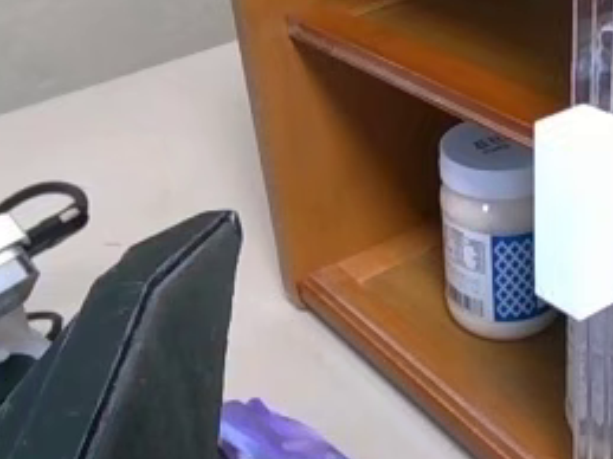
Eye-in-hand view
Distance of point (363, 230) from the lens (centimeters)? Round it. 46 centimeters.
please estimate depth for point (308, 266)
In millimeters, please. 451 millimeters.
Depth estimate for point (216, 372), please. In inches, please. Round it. 4 inches.
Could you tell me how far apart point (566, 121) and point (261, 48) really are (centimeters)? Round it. 17 centimeters.
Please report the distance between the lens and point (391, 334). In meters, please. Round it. 0.41 meters.
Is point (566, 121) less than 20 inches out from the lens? Yes.
